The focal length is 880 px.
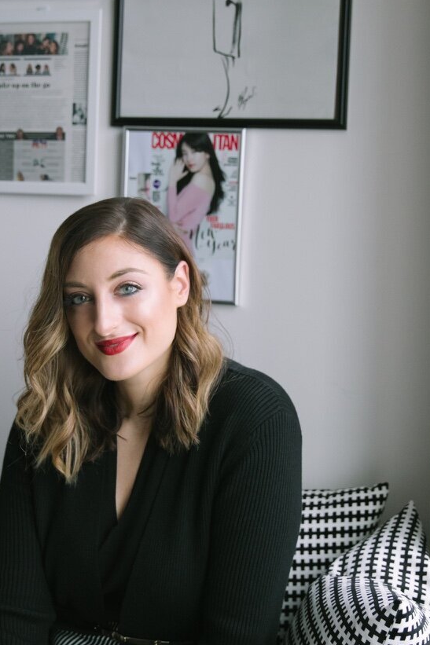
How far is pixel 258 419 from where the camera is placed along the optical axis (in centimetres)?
142

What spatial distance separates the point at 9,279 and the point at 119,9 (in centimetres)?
66

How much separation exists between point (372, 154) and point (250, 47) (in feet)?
1.15

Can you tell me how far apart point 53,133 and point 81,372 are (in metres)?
0.70

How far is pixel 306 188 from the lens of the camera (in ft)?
6.13

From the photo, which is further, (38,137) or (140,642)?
(38,137)

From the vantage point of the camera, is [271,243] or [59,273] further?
[271,243]

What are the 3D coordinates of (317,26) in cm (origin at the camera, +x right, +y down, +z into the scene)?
(21, -62, 183)

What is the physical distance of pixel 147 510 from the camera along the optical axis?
145cm

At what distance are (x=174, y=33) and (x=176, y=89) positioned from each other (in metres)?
0.12

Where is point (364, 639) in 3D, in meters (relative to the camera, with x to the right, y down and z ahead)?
(0.20, 0.43, 1.22)

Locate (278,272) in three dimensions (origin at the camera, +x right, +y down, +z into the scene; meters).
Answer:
(0.14, -0.11, 1.90)

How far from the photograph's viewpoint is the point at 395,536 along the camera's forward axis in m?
1.59

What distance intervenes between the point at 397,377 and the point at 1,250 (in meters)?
0.95

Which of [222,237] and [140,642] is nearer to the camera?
[140,642]

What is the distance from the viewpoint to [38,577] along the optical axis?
1.48m

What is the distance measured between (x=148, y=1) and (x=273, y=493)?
1141mm

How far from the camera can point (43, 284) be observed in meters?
1.48

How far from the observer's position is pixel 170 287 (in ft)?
4.84

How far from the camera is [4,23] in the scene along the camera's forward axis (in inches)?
79.0

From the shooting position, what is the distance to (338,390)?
1871mm
